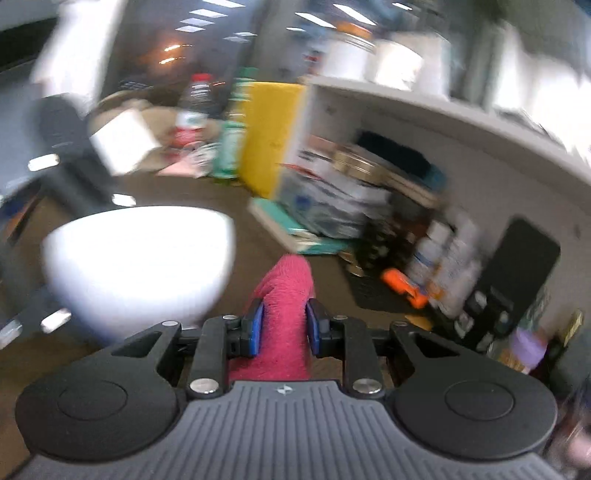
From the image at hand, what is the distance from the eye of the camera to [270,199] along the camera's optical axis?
48.1 centimetres

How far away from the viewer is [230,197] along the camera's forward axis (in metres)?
0.47

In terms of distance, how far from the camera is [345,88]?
339 millimetres

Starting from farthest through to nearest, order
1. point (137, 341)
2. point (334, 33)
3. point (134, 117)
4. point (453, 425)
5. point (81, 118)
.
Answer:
point (134, 117)
point (334, 33)
point (81, 118)
point (137, 341)
point (453, 425)

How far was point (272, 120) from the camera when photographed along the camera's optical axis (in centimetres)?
46.5

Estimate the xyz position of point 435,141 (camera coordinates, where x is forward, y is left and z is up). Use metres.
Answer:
(0.395, -0.255, 0.172)

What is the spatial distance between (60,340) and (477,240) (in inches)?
17.41

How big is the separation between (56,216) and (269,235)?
294 millimetres

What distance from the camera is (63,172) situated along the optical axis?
0.11 meters

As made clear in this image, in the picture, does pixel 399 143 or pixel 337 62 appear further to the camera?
pixel 399 143

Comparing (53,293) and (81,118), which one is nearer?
(53,293)

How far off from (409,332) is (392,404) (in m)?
0.04

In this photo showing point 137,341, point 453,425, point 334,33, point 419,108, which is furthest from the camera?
point 334,33

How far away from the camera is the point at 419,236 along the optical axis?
365 millimetres

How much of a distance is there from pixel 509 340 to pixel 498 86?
274.7cm

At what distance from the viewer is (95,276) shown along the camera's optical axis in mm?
96

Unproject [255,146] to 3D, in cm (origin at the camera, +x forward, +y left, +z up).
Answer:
(51.0, 5.8, 18.8)

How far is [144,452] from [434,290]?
374 mm

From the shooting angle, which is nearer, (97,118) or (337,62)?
(337,62)

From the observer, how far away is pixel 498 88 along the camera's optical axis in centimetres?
166.4

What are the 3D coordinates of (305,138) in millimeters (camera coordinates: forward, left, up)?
(440, -34, 176)

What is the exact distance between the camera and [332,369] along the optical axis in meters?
0.21

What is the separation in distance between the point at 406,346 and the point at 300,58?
1.22 meters
